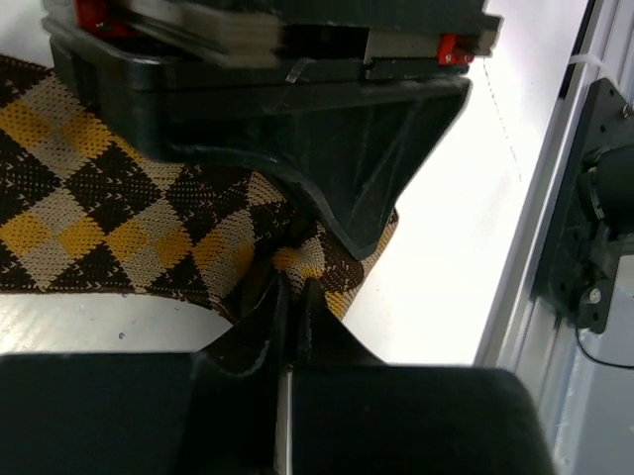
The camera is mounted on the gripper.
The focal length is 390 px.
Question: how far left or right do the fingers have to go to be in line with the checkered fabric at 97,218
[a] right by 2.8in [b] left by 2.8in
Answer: b

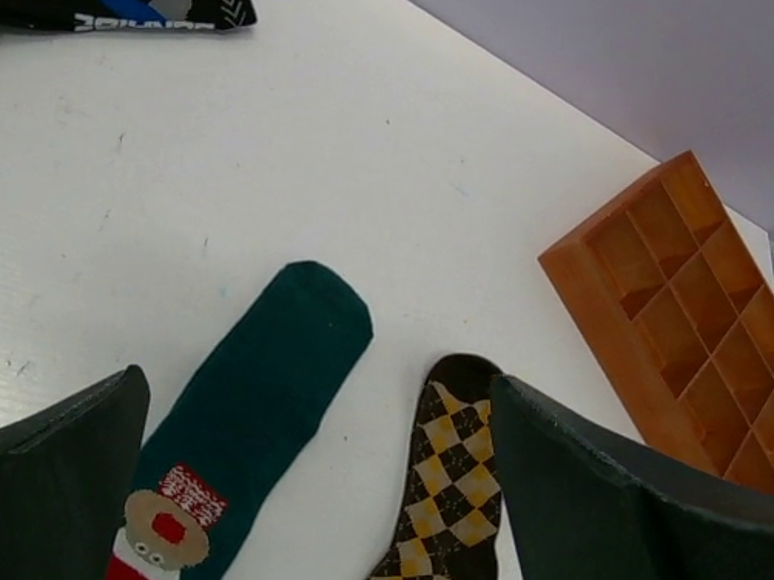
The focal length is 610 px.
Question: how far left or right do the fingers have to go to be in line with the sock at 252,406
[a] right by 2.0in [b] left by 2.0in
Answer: b

